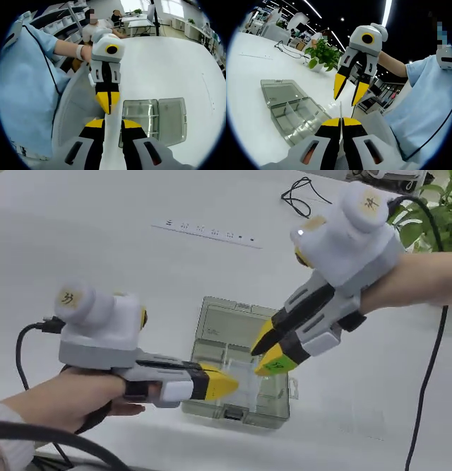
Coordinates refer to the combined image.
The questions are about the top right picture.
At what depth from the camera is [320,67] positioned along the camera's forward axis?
69.4 cm

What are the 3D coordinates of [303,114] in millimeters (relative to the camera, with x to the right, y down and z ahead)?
(-125, 102, 215)

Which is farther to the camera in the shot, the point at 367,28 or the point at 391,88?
the point at 391,88

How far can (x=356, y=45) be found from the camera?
0.501ft

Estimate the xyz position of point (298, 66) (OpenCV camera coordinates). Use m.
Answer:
(-0.335, -0.140, 0.505)

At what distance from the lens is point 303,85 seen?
1.195 feet

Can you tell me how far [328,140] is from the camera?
0.169 ft

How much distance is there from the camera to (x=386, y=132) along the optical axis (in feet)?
0.59

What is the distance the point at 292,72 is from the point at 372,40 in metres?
0.45

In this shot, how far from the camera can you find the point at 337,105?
1.430ft

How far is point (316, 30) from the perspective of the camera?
4.35 meters

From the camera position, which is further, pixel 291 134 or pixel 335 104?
pixel 335 104

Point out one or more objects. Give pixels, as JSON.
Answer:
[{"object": "thin clear divider", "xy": [341, 107]}]

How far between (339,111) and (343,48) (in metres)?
5.54

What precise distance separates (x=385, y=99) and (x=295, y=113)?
338.0 cm

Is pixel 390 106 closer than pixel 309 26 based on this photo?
Yes

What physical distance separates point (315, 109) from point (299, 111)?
5.7 cm

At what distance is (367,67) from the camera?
0.15 metres
